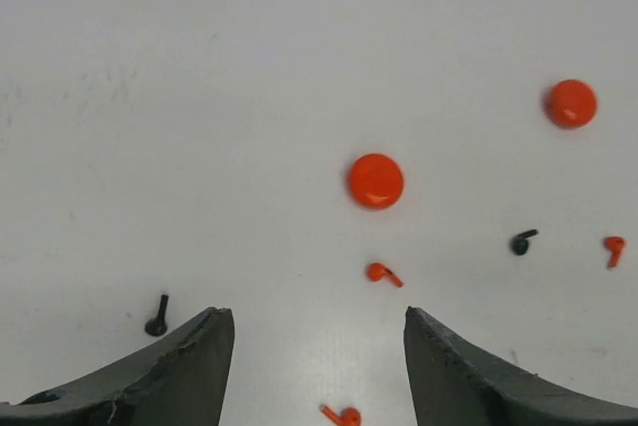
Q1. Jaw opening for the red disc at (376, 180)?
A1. 1.9 inches

